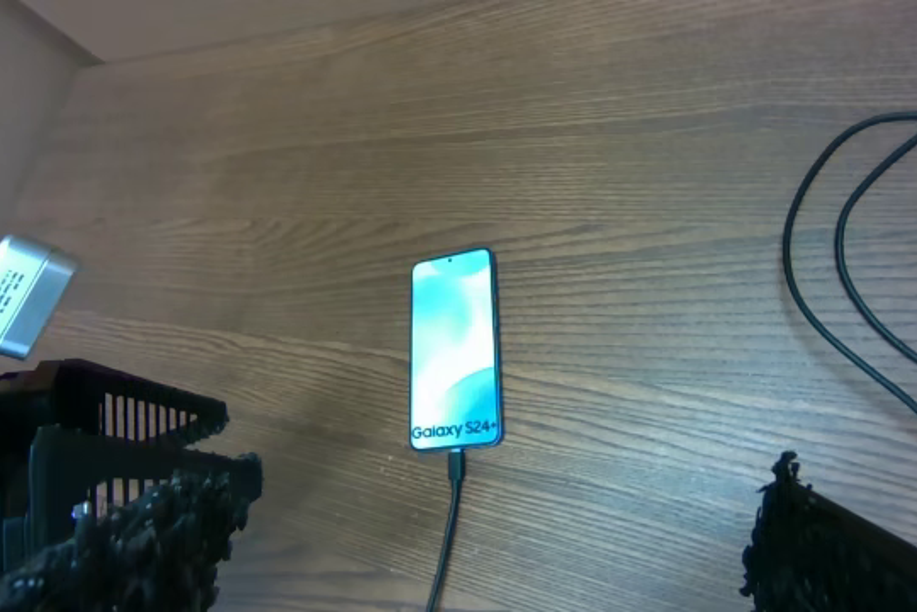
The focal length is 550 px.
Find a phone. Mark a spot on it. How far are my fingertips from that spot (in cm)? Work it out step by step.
Where the fingertips would meet: pixel (493, 506), depth ~ 9.5 cm
Phone: pixel (455, 388), depth ~ 42.4 cm
Ahead = object depth - fingertip depth = 42.4 - 9.5 = 32.9 cm
Right of the fingertips ~ -2.9 cm
Down from the fingertips ~ 3.0 cm
Straight-line distance = sqrt(ahead**2 + right**2 + down**2) = sqrt(32.9**2 + (-2.9)**2 + 3.0**2) = 33.2 cm
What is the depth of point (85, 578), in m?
0.063
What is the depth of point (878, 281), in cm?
34.7
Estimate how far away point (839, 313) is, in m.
0.350
